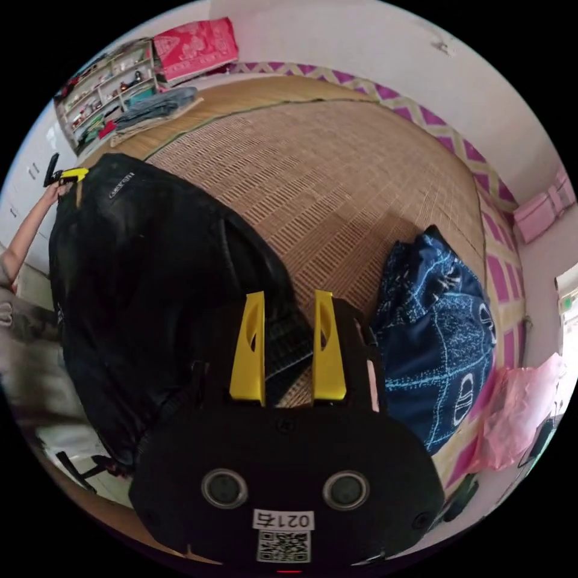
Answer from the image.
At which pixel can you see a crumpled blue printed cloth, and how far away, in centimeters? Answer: <433, 337>, 18.8 centimeters
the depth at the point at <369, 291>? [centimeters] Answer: 26.5 centimeters
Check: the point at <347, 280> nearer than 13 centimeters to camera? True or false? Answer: false
